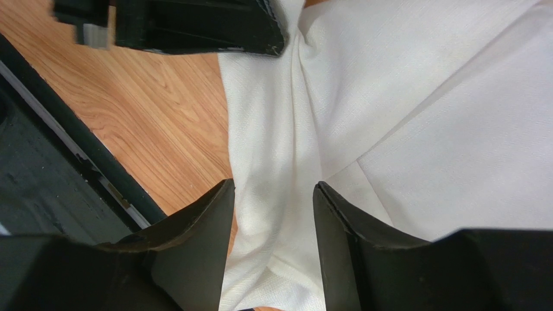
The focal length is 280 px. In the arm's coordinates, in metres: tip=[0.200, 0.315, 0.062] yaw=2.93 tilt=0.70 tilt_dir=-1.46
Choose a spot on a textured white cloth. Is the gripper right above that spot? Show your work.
Textured white cloth: pixel (396, 109)
Spot straight below the gripper: (286, 168)
Offset right in the picture ≈ 0.066 m
Offset up in the picture ≈ 0.039 m
Picture right, in the arm's axes = (cos(yaw), sin(yaw)) = (cos(2.93), sin(2.93)) = (-0.978, 0.210)
Picture up, in the arm's axes = (-sin(yaw), cos(yaw)) = (-0.210, -0.978)
Move = offset right × picture right + offset up × picture up = 0.066 × (-0.978, 0.210) + 0.039 × (-0.210, -0.978) = (-0.073, -0.024) m
Target = tip + move = (0.200, 0.315) + (-0.073, -0.024) = (0.127, 0.291) m
Length of the move = √((-0.073)² + (-0.024)²) = 0.077 m
Lined up (within 0.02 m)? 0.077 ≥ 0.02, so no
